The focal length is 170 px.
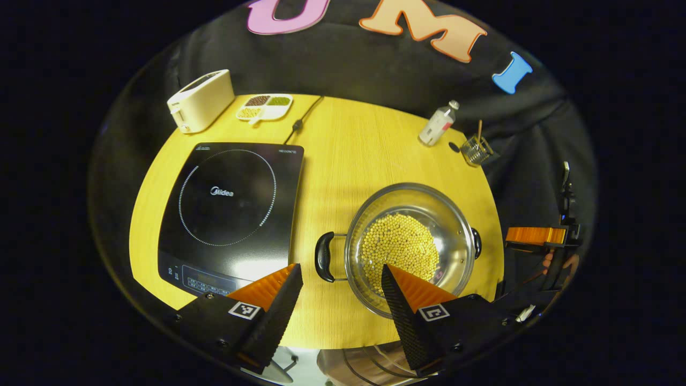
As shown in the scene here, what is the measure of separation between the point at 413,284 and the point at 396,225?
0.670ft

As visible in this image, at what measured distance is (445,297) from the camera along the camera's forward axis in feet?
0.268

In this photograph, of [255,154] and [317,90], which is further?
[317,90]

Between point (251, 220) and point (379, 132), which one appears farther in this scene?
point (379, 132)

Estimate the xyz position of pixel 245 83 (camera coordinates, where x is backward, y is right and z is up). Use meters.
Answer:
(-0.369, -0.318, 0.419)

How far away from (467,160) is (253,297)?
2.228 ft

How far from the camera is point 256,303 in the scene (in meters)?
0.078

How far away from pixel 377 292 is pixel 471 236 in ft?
0.733

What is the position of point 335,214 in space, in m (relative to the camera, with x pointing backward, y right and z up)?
(-0.305, -0.012, -0.036)

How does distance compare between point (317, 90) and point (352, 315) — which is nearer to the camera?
point (352, 315)

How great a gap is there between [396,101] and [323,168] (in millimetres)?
378

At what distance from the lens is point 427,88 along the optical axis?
1.252 feet

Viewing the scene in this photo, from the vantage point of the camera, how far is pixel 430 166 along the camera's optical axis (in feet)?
1.382

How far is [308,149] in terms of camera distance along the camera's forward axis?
35.9 cm

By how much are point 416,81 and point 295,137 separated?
40.6cm

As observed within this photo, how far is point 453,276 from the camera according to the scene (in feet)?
0.819

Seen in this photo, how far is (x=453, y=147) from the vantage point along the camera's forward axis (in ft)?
1.641

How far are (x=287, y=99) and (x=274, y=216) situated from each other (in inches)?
15.12

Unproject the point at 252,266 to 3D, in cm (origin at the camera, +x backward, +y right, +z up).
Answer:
(-19.5, -12.4, -10.8)

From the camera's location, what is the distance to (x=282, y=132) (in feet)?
1.193

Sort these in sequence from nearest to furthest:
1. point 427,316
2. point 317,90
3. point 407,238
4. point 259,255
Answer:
point 427,316 < point 259,255 < point 407,238 < point 317,90

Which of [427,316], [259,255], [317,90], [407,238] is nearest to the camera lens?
[427,316]

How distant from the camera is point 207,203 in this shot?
212 millimetres
